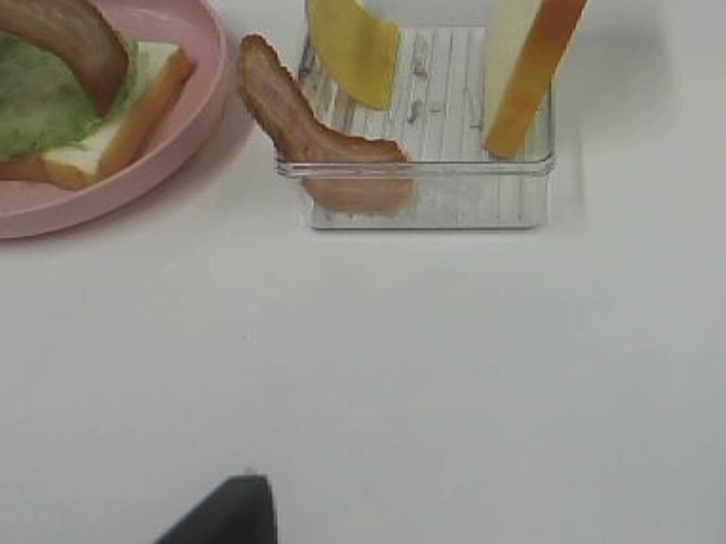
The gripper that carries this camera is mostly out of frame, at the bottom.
**Question:** What forward advance puts the fingertips level with the crust at (x=33, y=166)? No need to be exact.
**Answer:** 0.38 m

**Question:** What forward advance puts the fingertips level with the bacon at (x=268, y=90)? No need to be exact.
**Answer:** 0.34 m

**Question:** Should the TCP slide left or right to align with the bacon at (x=268, y=90)?
**Answer:** Left

**Question:** How much do the fingers need to go left or right to get in line with the crust at (x=33, y=166)? No need to be exact.
**Answer:** 0.23 m left

